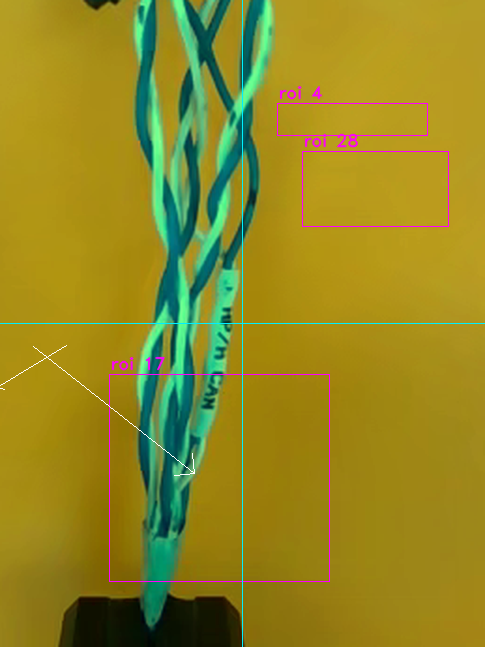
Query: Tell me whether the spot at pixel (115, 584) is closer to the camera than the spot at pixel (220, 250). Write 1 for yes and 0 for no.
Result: 0
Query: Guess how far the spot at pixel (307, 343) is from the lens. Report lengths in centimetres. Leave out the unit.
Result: 10.4
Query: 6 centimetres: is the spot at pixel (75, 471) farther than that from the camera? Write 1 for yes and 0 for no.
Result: 1
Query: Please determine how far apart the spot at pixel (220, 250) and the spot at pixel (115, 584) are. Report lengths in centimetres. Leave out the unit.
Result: 5.8
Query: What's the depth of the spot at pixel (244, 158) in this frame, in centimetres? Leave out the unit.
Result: 9.2
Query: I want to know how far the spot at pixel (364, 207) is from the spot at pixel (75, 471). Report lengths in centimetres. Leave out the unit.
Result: 5.6
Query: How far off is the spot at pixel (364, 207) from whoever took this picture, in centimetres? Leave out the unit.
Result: 9.7
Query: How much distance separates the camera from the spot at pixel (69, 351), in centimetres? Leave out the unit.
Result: 10.0
